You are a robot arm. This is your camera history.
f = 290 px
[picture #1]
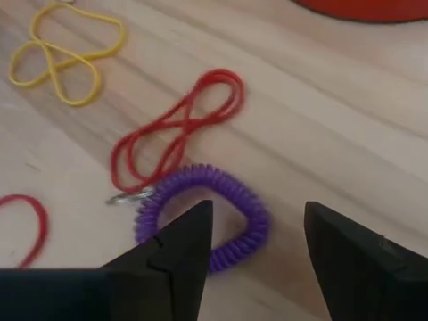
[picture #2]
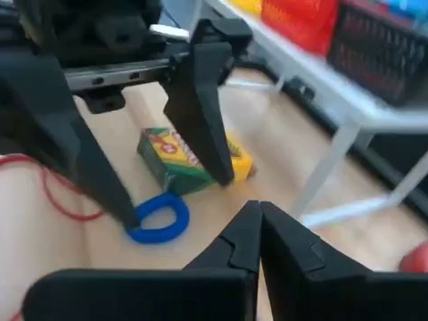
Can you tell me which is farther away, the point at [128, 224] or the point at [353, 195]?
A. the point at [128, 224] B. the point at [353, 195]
B
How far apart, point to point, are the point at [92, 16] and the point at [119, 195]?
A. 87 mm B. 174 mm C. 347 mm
A
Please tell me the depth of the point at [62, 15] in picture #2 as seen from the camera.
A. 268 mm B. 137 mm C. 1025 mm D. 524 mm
B
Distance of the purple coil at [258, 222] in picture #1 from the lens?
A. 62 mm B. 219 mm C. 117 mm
C
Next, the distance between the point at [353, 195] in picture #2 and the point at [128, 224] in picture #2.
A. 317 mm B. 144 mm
A
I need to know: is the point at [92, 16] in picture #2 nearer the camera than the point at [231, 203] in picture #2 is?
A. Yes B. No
A
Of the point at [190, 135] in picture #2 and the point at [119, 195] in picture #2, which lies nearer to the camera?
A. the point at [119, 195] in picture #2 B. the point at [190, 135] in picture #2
A
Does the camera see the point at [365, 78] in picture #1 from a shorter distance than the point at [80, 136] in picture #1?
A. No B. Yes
B
